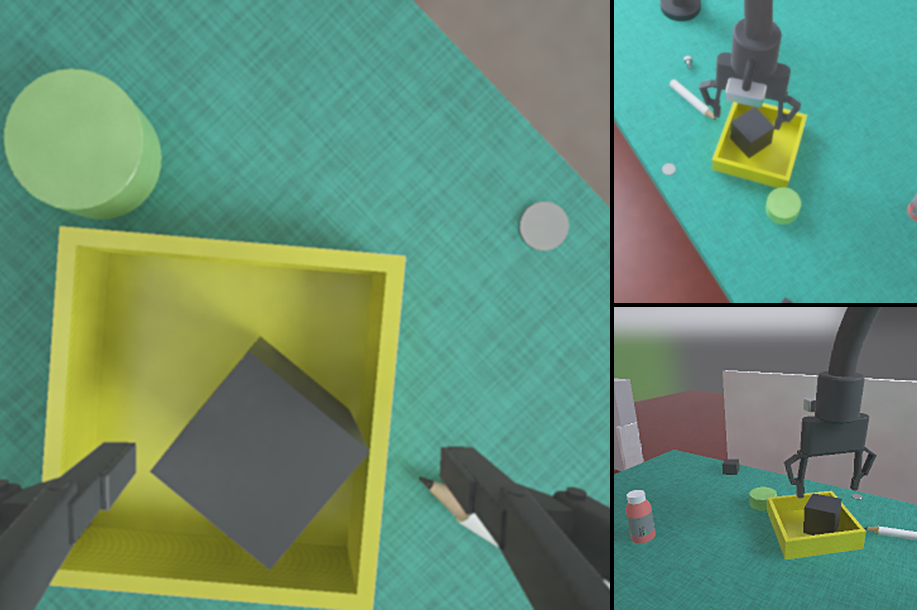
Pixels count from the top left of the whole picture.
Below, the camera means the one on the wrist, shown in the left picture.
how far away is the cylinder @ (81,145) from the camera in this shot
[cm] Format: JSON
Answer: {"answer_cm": 18.8}
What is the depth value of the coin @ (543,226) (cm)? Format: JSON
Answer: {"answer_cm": 22.0}
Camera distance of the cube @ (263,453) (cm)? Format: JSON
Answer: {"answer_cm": 16.1}
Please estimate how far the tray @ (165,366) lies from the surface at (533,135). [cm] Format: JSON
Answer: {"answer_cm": 21.5}
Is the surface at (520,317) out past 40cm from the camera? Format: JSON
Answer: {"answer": false}
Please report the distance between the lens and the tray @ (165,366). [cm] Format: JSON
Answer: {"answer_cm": 21.6}
